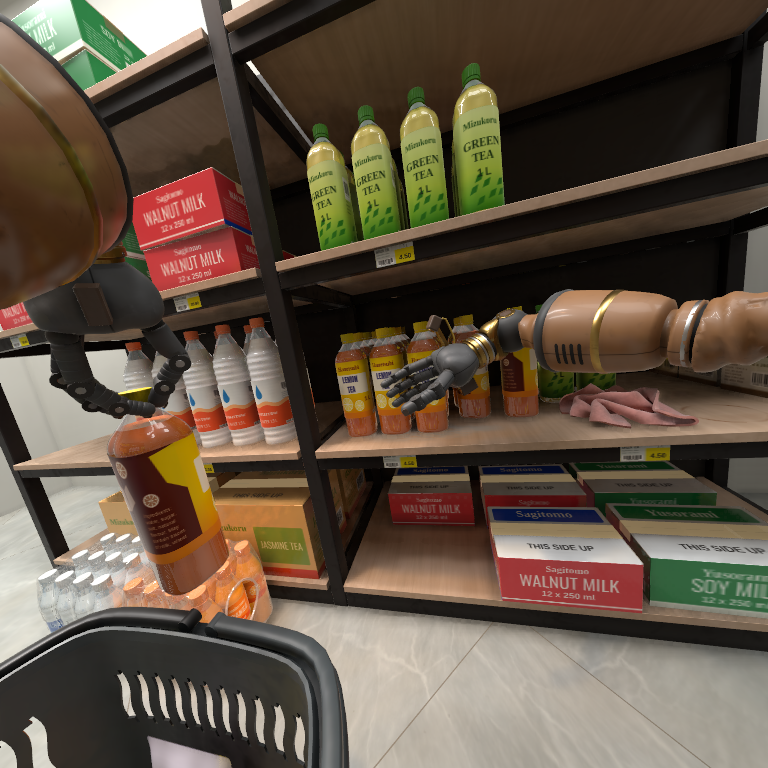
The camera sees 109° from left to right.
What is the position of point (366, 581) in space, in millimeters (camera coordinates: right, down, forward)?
(-45, 512, 699)

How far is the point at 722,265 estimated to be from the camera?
0.762 m

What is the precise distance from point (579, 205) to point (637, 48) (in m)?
0.644

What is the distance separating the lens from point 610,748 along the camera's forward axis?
1.399 feet

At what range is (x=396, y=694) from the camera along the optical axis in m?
0.529

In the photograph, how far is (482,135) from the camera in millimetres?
467

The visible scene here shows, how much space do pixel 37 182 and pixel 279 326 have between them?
1.633 ft

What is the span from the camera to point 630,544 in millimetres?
591

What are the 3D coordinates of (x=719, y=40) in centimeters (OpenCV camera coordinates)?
(82.7, -84.6, 66.4)

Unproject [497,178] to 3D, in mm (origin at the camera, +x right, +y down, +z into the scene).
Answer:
(202, -366, 480)

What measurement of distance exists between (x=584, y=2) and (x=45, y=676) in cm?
137.8

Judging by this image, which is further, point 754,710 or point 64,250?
point 754,710

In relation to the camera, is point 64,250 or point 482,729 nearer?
point 64,250

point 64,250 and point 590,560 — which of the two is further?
point 590,560

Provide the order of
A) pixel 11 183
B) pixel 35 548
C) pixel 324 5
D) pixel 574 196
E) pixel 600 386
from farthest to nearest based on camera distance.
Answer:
1. pixel 35 548
2. pixel 600 386
3. pixel 324 5
4. pixel 574 196
5. pixel 11 183

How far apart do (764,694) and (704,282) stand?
93.5cm

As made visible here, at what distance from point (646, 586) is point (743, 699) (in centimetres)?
17.0

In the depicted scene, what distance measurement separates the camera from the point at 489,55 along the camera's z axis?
612 millimetres

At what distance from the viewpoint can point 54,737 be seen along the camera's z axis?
1.048ft

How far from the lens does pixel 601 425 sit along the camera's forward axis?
0.537m

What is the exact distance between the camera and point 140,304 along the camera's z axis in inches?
10.05

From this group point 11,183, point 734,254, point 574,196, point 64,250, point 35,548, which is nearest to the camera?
point 11,183

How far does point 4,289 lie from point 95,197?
6.4 cm
